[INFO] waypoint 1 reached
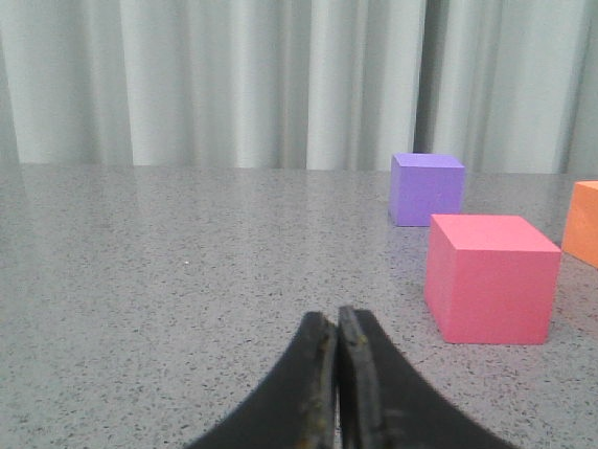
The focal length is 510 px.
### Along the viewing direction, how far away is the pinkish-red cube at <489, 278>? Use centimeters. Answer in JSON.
{"value_cm": 29.0}

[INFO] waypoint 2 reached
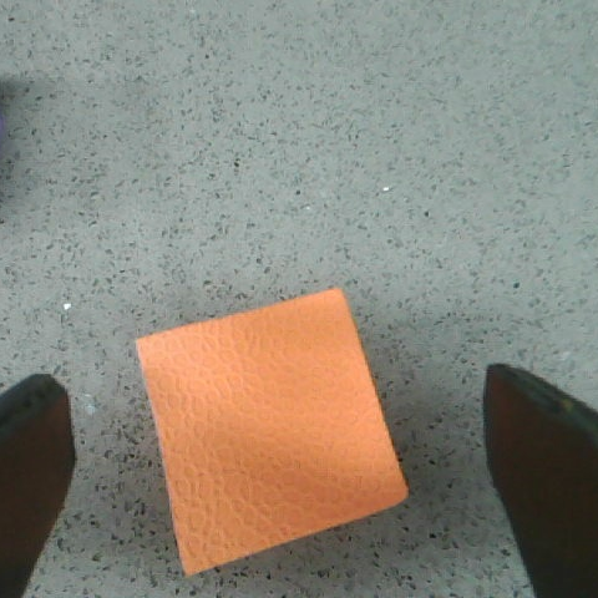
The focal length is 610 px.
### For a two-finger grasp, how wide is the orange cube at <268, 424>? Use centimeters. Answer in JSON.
{"value_cm": 5.7}

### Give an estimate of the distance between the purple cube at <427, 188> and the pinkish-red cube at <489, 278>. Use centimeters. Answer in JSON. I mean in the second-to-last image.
{"value_cm": 20.5}

